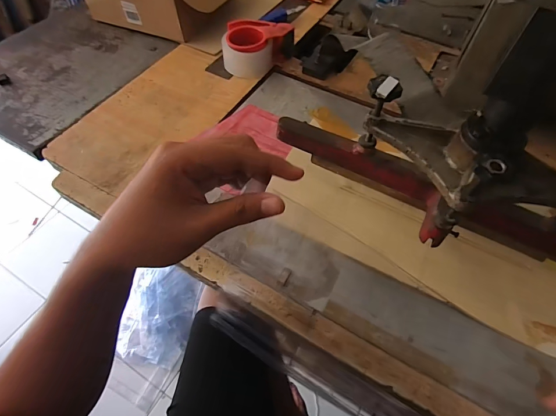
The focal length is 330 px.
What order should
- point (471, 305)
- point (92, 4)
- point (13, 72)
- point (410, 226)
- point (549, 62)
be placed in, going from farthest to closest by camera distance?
point (92, 4) → point (13, 72) → point (410, 226) → point (471, 305) → point (549, 62)

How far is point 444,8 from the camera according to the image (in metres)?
0.828

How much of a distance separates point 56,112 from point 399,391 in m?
0.704

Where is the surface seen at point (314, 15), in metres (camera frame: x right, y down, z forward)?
(0.092, -0.479, 0.814)

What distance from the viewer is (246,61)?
659 millimetres

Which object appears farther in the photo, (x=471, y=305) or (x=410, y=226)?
(x=410, y=226)

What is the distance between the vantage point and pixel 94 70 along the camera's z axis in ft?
2.243

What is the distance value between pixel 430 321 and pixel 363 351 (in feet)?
0.307

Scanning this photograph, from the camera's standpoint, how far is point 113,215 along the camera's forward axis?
23.5 cm

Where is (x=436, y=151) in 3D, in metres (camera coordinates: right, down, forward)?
(0.180, -0.064, 0.373)

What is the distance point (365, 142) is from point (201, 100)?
0.354 metres

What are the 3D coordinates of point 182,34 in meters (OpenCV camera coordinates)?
(-0.210, -0.383, 0.722)

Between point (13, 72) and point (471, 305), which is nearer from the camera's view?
point (471, 305)

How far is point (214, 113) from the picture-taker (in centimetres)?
61.5

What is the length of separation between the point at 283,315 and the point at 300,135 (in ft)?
0.818

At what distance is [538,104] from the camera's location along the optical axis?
11.31 inches

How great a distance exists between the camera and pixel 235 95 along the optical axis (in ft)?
2.110

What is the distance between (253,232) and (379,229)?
183mm

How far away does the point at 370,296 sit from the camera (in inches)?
17.01

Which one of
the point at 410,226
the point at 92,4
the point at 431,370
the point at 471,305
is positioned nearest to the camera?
the point at 431,370

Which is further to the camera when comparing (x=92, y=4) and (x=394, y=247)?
(x=92, y=4)

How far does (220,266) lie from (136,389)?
1.009 meters

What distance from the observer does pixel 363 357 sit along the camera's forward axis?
38.9cm
